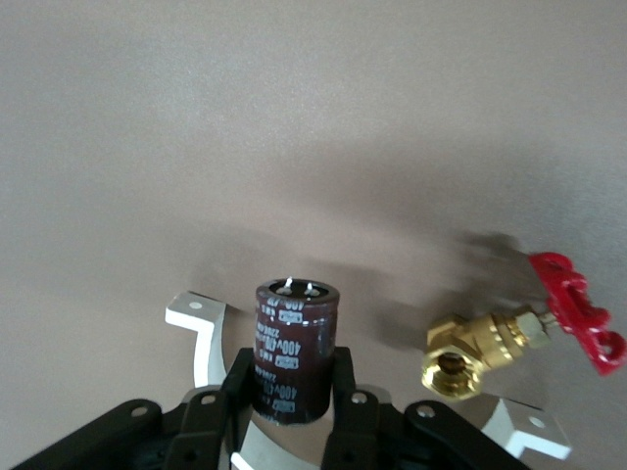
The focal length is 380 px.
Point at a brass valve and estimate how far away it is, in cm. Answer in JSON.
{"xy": [480, 347], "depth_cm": 16.0}
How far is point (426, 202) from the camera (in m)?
0.177
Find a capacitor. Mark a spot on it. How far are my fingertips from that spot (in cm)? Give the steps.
Where the fingertips would meet: pixel (292, 382), depth ≈ 16.4 cm
Capacitor: pixel (296, 347), depth ≈ 12.7 cm
Forward = object depth - fingertip depth = 12.7 - 16.4 = -3.7 cm
Right of the fingertips ≈ 0.4 cm
Down from the fingertips ≈ -2.6 cm
Straight-line distance = sqrt(forward^2 + right^2 + down^2) = sqrt((-3.7)^2 + 0.4^2 + (-2.6)^2) = 4.5 cm
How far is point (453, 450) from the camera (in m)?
0.093
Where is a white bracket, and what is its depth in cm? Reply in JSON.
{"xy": [197, 324], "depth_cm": 18.5}
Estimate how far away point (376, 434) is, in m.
0.099
